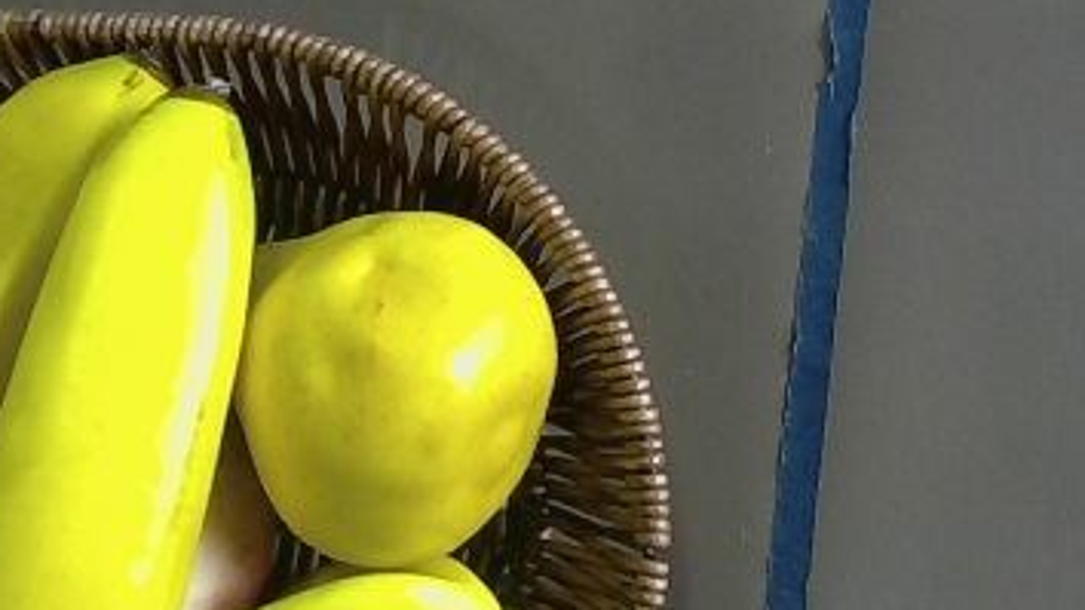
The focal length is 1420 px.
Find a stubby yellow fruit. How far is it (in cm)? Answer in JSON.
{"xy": [396, 381], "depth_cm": 28.1}
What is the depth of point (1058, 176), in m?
0.343
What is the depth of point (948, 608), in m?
0.343
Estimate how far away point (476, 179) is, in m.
0.327
